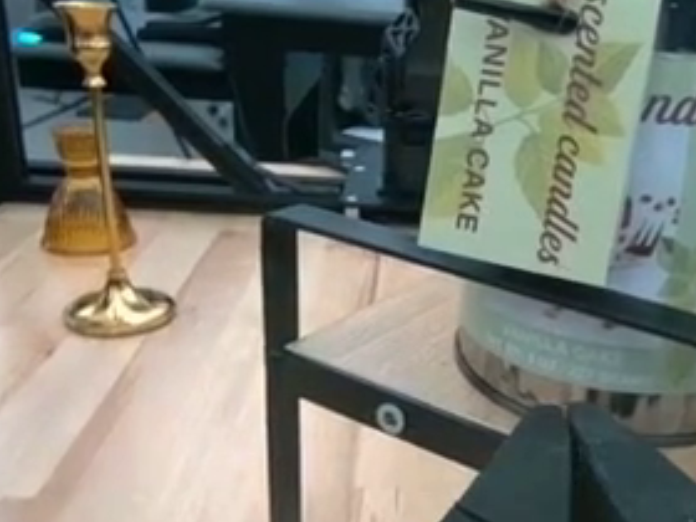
Question: What's the distance to the labelled cylinder at 620,172 from the camera position?
(1) 13 centimetres
(2) 20 centimetres
Answer: 1

Question: From the viewpoint of this shot, is the spot at 272,219 under 34 centimetres away?
(1) Yes
(2) No
Answer: 1

Question: Depth order question: does the spot at 421,421 come after the spot at 530,110 going away from the camera?
(1) Yes
(2) No
Answer: 1

